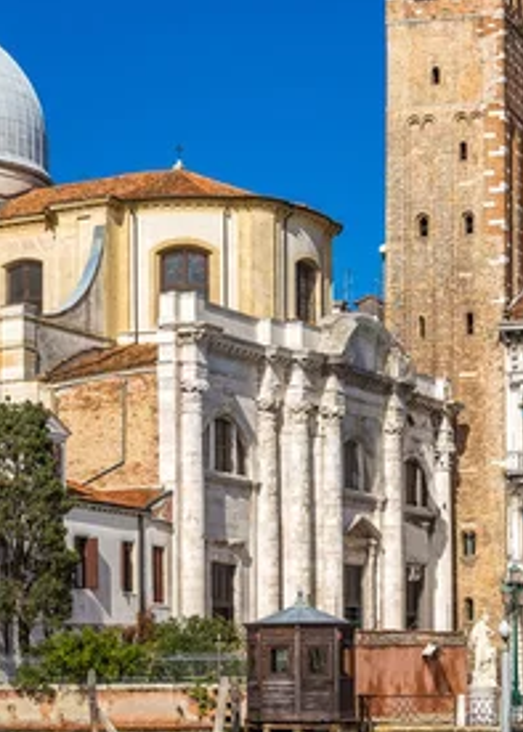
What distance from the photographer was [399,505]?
6241cm

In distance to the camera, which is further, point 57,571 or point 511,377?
point 511,377

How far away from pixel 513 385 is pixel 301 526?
921cm

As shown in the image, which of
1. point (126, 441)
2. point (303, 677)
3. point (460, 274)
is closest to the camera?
point (303, 677)

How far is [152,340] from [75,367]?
3089mm

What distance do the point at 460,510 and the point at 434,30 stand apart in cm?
1282

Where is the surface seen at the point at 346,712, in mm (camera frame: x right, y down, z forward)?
(1428, 5840, 42228)

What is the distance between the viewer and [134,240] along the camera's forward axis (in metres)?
61.2

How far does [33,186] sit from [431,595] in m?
15.0

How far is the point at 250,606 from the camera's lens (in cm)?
5733

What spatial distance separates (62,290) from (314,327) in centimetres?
629

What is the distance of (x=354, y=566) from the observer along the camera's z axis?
61.3m

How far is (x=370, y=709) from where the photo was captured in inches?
1778

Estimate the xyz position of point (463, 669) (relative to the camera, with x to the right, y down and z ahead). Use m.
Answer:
(4.28, 6.45, 53.25)

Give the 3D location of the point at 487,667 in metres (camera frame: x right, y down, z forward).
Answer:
(5.63, 7.53, 62.70)

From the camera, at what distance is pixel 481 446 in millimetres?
65708

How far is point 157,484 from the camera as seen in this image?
54.6m

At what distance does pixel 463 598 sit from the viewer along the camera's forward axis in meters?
66.1

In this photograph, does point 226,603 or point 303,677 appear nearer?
point 303,677

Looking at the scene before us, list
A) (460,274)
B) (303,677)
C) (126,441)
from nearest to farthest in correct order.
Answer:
1. (303,677)
2. (126,441)
3. (460,274)

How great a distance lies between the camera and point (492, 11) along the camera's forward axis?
65.8m

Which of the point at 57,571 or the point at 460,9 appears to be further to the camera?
the point at 460,9

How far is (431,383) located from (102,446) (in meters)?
11.9
